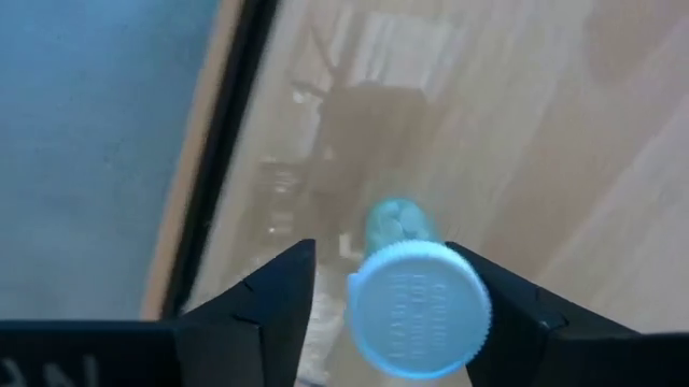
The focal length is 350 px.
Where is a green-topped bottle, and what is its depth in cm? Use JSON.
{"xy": [418, 306], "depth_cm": 6.3}
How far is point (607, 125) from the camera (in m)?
0.111
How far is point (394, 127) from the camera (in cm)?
11.6
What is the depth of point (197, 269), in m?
0.142
